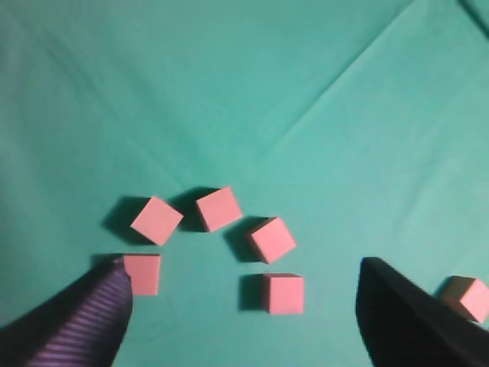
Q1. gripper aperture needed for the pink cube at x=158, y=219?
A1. ~30 mm

